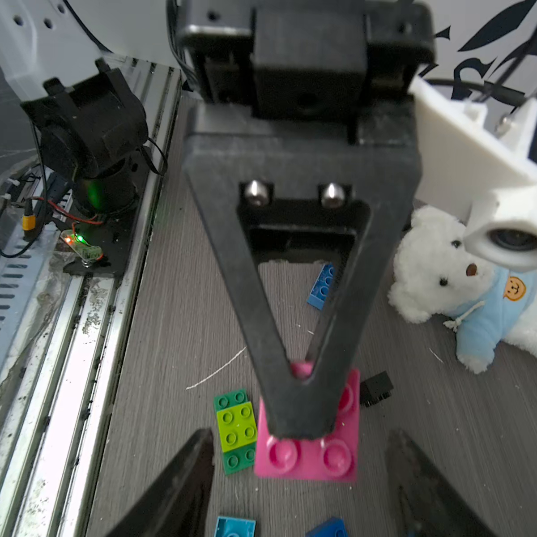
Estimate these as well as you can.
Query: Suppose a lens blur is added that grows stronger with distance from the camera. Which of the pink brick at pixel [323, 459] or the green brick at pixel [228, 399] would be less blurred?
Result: the pink brick
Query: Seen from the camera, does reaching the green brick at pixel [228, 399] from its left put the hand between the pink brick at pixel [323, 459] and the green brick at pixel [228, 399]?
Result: no
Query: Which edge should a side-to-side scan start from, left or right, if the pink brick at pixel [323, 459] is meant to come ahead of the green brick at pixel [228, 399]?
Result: right
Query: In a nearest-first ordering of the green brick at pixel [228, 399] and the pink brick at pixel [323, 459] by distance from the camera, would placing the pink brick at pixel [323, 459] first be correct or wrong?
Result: correct
